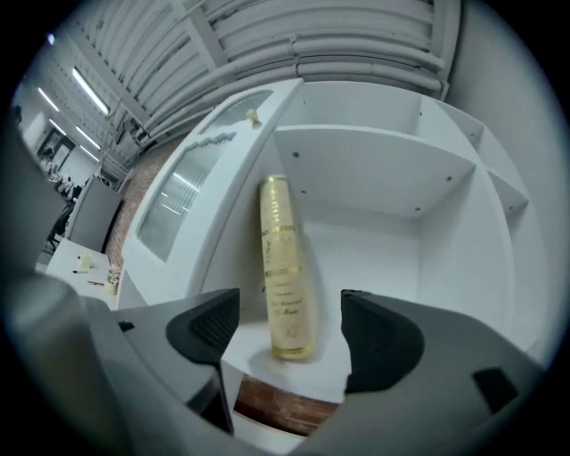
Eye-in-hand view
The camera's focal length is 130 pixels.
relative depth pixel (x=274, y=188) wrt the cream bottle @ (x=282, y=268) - 4.4 centimetres.
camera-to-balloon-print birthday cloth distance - Balloon-print birthday cloth not found.
